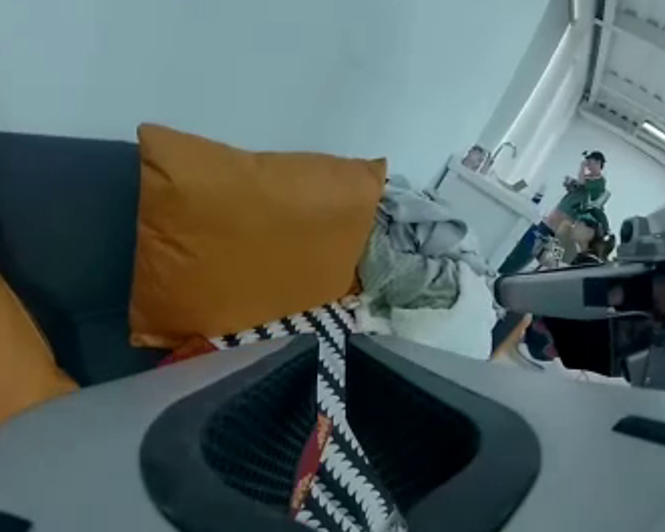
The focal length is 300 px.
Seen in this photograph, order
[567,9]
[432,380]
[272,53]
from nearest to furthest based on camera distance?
1. [432,380]
2. [272,53]
3. [567,9]

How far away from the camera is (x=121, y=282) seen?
49.2 centimetres

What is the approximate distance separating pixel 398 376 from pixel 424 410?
0.013 m

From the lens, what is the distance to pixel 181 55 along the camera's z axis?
37.7cm

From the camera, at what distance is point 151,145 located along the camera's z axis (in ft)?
1.098

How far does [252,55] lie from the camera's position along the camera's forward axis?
44.8cm

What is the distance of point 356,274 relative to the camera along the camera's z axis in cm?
84.0

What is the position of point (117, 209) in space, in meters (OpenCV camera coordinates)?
(-0.346, -0.075, 0.426)

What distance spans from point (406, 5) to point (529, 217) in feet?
3.411

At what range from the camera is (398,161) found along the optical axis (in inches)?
40.66

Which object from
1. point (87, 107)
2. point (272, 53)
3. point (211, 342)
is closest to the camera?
point (87, 107)

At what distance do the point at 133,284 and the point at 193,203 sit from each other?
185 millimetres

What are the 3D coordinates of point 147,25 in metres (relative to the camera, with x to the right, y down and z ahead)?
(-0.279, -0.338, 0.313)

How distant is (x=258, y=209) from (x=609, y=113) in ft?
18.029

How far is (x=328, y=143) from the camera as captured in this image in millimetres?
741

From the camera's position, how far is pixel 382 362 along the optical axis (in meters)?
0.099

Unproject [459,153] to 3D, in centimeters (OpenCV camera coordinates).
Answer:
(63.1, -53.3, 136.1)

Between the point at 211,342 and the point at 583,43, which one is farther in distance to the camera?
the point at 583,43

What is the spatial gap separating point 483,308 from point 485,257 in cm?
62.2

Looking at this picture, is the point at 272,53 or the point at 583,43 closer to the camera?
the point at 272,53

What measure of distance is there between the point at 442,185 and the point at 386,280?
80.8 centimetres

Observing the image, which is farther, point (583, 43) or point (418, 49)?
point (583, 43)

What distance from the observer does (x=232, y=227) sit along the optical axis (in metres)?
0.434
